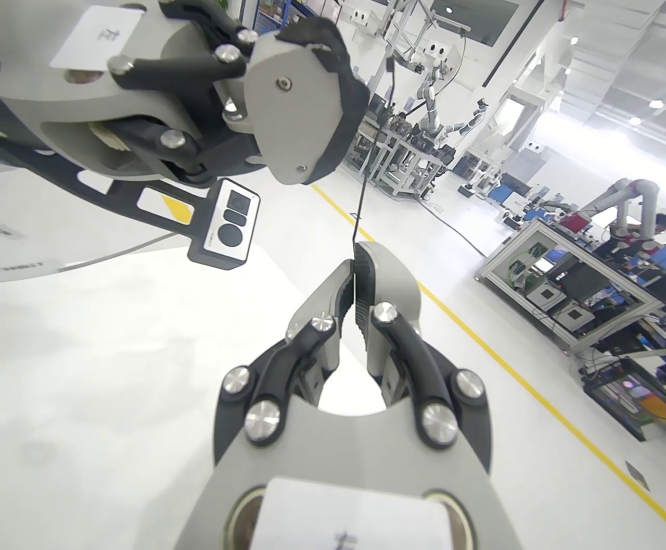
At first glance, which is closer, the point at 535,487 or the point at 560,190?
the point at 535,487

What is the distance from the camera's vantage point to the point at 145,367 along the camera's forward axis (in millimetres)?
305

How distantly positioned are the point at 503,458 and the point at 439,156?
4.124 m

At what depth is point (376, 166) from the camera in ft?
12.559

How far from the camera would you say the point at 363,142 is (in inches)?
160.73

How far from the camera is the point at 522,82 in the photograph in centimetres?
496.2

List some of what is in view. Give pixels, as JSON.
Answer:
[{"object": "strap", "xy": [367, 172]}]

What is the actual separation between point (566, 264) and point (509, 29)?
482.6cm

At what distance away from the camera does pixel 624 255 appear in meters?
2.522

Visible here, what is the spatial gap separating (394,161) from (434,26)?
234.3 cm

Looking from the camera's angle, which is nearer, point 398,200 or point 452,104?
point 398,200

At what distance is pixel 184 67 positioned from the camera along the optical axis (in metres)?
0.077

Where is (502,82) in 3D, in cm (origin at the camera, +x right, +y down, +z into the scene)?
(299.4, -351.2, 466.4)

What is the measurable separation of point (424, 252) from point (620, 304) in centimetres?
188.7

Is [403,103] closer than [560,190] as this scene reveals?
Yes

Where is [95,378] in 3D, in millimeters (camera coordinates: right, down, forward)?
(-307, 145, 276)

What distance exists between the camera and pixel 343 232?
228.5 cm

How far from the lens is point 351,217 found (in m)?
2.611
